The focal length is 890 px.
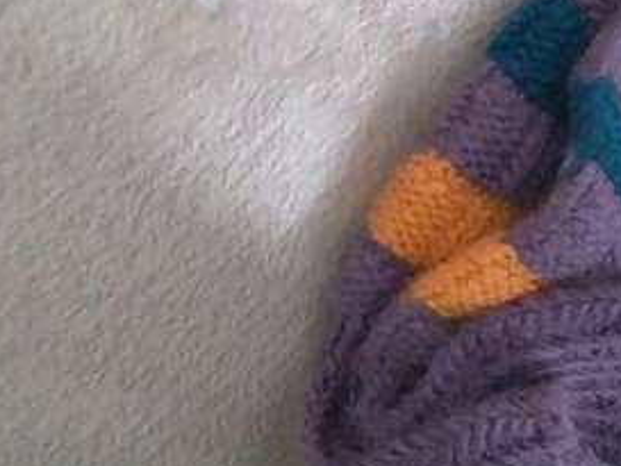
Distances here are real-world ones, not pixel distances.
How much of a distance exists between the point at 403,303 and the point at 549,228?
15 mm

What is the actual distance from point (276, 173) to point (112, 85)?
1.6cm

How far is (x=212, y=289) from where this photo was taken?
0.267 ft

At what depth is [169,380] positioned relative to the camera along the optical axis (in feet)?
0.274

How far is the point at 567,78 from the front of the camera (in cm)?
8.2

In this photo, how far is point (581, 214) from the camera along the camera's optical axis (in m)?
0.081

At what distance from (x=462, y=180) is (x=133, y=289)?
0.102 feet

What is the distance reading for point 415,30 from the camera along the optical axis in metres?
0.078

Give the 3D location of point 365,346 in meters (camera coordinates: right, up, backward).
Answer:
(0.005, -0.011, -0.085)

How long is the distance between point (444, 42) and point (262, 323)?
3.1 cm

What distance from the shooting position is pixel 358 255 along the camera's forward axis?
0.084 metres

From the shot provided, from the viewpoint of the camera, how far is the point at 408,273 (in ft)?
0.277

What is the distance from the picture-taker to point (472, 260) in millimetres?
81

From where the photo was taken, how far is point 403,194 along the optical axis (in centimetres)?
8.2

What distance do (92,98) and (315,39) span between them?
18mm

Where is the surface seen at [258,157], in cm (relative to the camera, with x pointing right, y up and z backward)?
(-0.4, 0.6, -7.7)

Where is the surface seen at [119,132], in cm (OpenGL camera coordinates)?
(-1.5, 0.8, -7.2)
